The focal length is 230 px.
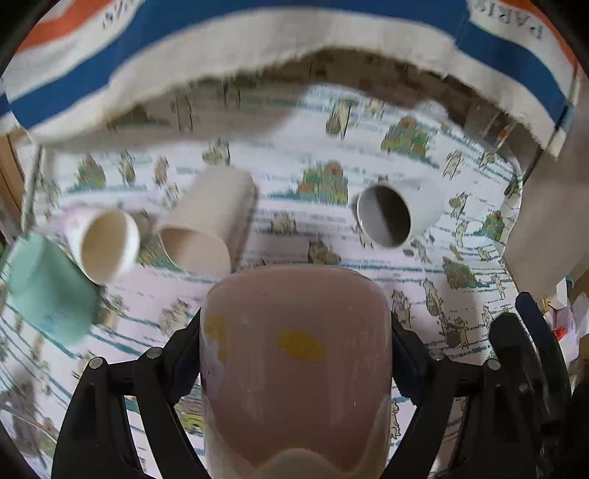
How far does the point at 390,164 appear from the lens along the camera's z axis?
0.925 feet

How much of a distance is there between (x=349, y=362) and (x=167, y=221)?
0.171m

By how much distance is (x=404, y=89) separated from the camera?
27.8cm

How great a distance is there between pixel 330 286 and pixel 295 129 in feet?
0.759

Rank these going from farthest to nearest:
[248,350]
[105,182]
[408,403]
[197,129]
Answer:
[105,182] > [197,129] > [408,403] > [248,350]

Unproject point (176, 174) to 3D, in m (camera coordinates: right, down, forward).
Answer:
(-0.166, -0.101, 0.279)

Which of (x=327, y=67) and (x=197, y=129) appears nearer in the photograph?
(x=197, y=129)

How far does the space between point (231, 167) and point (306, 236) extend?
0.116 m

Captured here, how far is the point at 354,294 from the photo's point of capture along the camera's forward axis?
0.081 m

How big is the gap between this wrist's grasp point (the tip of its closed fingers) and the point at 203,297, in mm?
111

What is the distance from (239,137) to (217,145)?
3.2 cm

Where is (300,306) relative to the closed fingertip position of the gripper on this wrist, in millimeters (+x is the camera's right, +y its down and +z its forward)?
(3, -14, -55)

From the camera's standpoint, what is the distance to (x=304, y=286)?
0.261 feet

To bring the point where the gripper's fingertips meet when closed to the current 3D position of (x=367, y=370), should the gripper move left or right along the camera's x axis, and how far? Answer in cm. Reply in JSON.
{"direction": "right", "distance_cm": 2.7}

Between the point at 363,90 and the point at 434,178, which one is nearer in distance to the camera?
the point at 363,90

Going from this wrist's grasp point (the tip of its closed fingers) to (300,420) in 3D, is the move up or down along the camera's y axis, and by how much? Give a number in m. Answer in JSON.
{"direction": "down", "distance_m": 0.021}

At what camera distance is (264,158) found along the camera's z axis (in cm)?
28.0

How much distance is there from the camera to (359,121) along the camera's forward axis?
23.9 centimetres

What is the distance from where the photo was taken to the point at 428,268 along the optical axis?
0.263 m

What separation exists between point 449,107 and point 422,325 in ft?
1.304

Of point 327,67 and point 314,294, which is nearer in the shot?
point 314,294

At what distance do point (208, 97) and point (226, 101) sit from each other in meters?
0.024

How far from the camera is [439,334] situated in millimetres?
199

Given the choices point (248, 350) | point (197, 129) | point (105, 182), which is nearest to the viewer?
point (248, 350)

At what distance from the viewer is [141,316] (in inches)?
6.84

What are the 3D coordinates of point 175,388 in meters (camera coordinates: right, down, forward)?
(-0.042, 0.051, 0.061)

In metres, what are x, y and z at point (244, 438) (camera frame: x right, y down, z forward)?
(-0.016, 0.064, 0.054)
